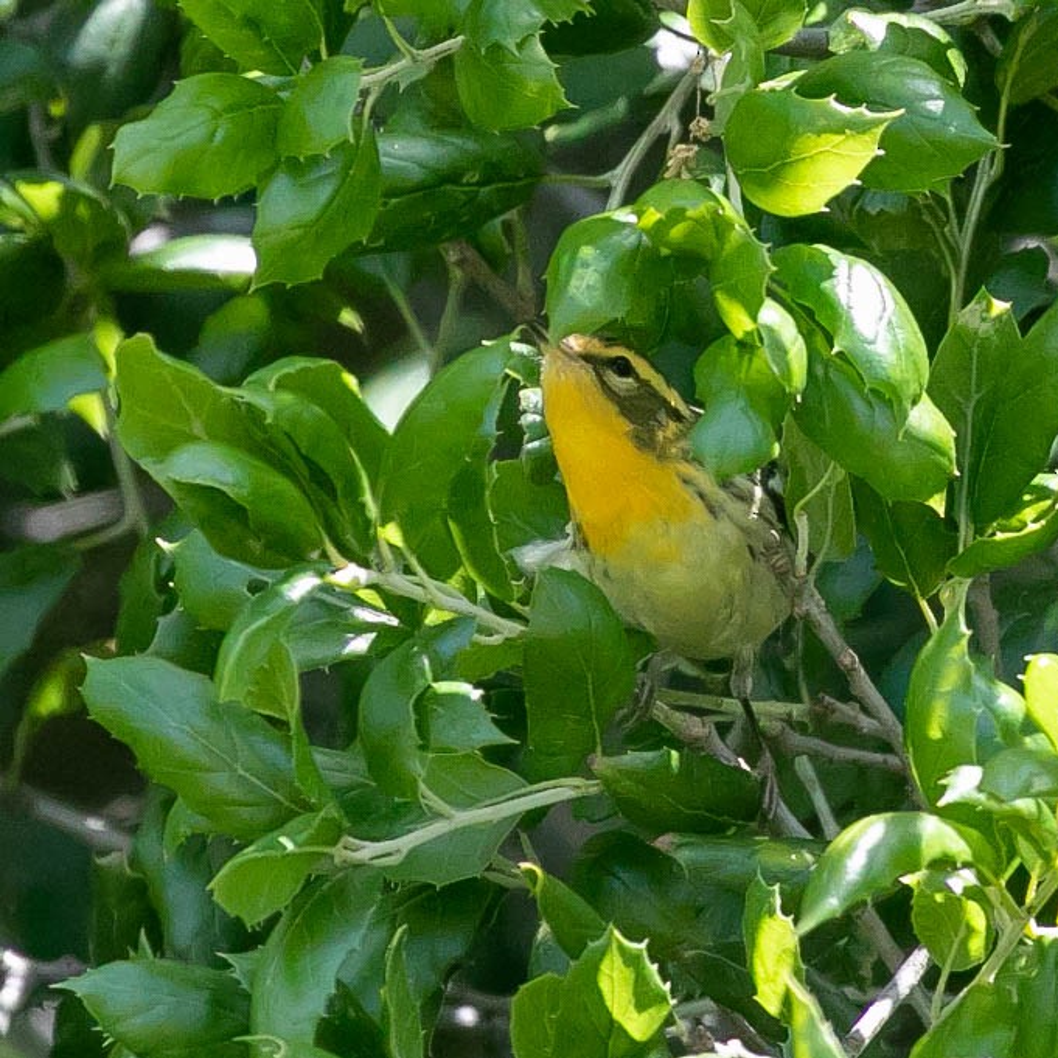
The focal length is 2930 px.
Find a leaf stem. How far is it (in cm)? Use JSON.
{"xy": [463, 821], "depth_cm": 56.3}
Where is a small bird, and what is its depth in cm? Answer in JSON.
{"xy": [659, 507], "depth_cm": 71.1}
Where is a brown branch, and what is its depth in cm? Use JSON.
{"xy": [849, 664], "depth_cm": 61.0}
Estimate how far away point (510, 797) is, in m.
0.577
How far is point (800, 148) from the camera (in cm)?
52.7
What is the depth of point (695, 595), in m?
0.700
